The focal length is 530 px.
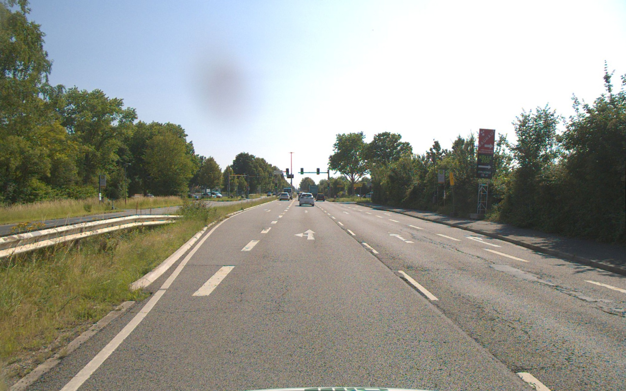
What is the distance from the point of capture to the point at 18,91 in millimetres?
30256

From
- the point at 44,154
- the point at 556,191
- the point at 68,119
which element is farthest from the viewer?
the point at 68,119

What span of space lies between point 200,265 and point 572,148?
15273 mm

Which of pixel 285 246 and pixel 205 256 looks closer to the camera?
pixel 205 256

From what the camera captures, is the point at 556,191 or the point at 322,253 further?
the point at 556,191

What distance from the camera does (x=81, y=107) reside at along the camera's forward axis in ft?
259

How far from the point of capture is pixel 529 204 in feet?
82.9

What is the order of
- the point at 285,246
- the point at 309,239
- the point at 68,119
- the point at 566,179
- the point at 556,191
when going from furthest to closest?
the point at 68,119
the point at 556,191
the point at 566,179
the point at 309,239
the point at 285,246

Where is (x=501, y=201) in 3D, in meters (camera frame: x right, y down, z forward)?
(10.96, 0.50, 31.51)

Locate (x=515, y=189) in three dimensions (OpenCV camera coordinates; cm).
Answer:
(1034, -13, 2762)

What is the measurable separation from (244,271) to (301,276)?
1.34 meters

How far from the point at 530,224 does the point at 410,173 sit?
112 ft

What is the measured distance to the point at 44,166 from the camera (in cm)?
5383

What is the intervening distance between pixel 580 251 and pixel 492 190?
1893 centimetres

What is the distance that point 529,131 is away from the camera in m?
25.1

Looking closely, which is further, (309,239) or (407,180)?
(407,180)

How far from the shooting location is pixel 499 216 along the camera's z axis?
2949cm

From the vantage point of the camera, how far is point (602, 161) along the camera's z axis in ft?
58.8

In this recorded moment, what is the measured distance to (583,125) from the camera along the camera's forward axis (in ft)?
61.1

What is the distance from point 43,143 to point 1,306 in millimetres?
60994

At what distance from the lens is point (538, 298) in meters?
8.32

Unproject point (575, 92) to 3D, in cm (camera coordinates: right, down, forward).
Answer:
(994, -366, 2031)

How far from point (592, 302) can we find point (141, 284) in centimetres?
724
